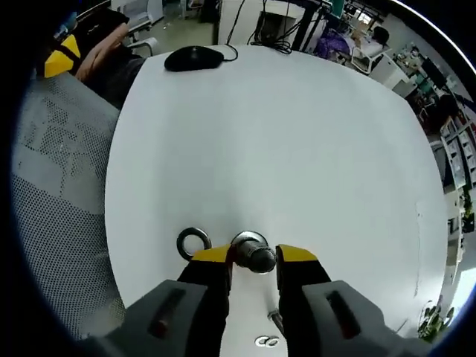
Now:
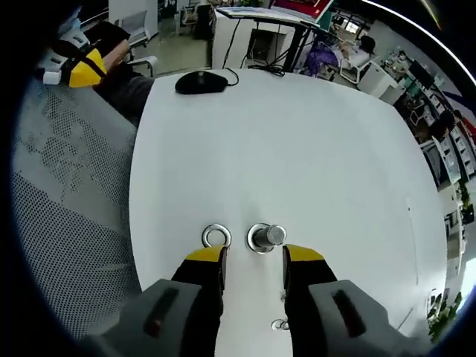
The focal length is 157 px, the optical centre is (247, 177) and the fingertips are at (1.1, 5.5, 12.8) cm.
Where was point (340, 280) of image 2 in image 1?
[334, 280]
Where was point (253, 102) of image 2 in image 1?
[253, 79]
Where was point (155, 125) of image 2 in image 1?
[140, 106]
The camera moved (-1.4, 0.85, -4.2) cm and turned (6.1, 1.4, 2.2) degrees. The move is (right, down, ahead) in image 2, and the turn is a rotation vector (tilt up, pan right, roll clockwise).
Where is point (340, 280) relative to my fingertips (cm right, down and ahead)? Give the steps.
Same point in image 1: (334, 280)
Lens distortion: too large to triangulate
Depth by eye ≈ 16.8 cm
Right of the camera ≈ 13.8 cm
Down from the camera ≈ 15.4 cm
Offset = (right, down, depth) - fingertips = (13.8, 15.4, 16.8) - (1.1, 5.5, 12.8) = (12.7, 9.9, 4.0) cm
Between the fingers? no
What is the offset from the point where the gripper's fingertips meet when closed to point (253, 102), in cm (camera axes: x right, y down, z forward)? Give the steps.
Same point in image 1: (253, 79)
Lens distortion: too large to triangulate
Depth by eye ≈ 29.3 cm
Right of the camera ≈ 1.2 cm
Down from the camera ≈ -15.2 cm
Offset = (right, down, depth) - fingertips = (1.2, -15.2, 29.3) - (1.1, 5.5, 12.8) = (0.1, -20.7, 16.5) cm
Between the fingers? no
